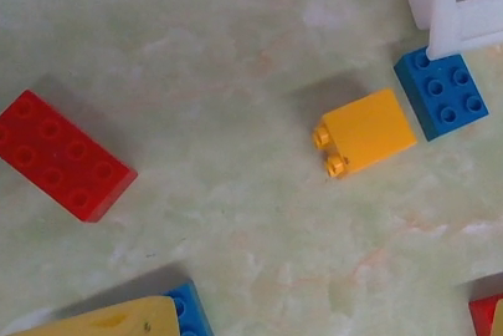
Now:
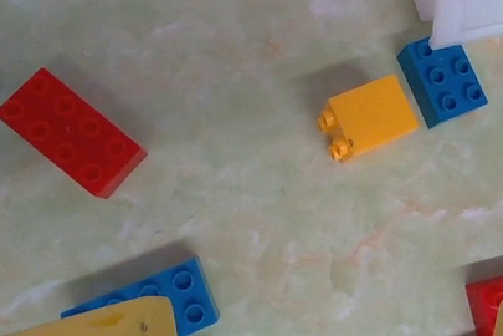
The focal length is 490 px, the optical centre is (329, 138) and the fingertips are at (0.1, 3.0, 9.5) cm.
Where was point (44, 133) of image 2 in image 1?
[29, 158]
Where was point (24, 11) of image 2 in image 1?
[8, 31]
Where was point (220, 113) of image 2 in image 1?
[212, 131]
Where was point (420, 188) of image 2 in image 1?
[420, 203]
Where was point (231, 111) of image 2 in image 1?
[223, 128]
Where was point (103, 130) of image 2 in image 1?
[90, 153]
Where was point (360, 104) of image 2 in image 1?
[356, 120]
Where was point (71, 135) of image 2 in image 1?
[57, 159]
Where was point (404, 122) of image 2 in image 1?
[401, 137]
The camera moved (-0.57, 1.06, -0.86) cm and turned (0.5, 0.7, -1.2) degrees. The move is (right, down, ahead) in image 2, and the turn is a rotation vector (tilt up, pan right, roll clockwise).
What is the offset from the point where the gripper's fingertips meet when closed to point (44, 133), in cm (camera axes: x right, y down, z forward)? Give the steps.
Match in image 1: (29, 158)
Lens distortion: small
Without the rotation = (29, 158) rotated by (-0.5, -0.7, 1.2) degrees = (20, 156)
Disparity in x = 20 - 44 = -24 px
Pixels from centre = 20 - 329 = -309 px
Depth = (focal length × move right - pixels from centre × move ahead) / disparity = (490 × (-0.57) - (-309) × (-0.86)) / (-24) = (-279.3 - 265.74) / (-24) = -545.04 / (-24) = 22.7 cm
Right of the camera ≈ -13.4 cm
Down from the camera ≈ -0.2 cm
From the fingertips = (right, down, depth) - fingertips = (-13.4, -0.2, 22.7) - (0.1, 3.0, 9.5) = (-13.5, -3.2, 13.2) cm
Between the fingers? no
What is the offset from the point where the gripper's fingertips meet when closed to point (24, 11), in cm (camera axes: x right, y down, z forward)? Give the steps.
Match in image 1: (8, 31)
Lens distortion: small
Without the rotation = (8, 31) rotated by (-0.5, -0.7, 1.2) degrees = (2, 28)
Disparity in x = 2 - 24 = -22 px
Pixels from centre = 2 - 329 = -327 px
Depth = (focal length × move right - pixels from centre × move ahead) / disparity = (490 × (-0.57) - (-327) × (-0.86)) / (-22) = (-279.3 - 281.22) / (-22) = -560.52 / (-22) = 25.5 cm
Right of the camera ≈ -16.1 cm
Down from the camera ≈ -6.7 cm
From the fingertips = (right, down, depth) - fingertips = (-16.1, -6.7, 25.5) - (0.1, 3.0, 9.5) = (-16.2, -9.7, 16.0) cm
Between the fingers? no
